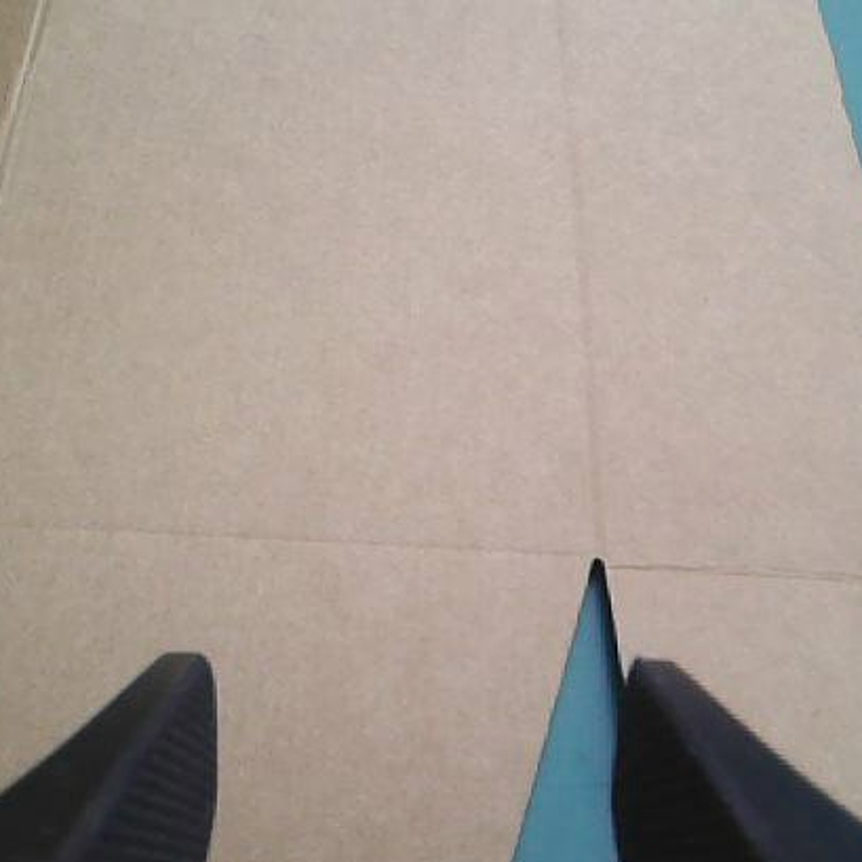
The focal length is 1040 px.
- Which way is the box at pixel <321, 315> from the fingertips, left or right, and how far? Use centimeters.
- Left 2.8 cm.
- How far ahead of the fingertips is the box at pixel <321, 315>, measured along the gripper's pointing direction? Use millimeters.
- 212 mm.
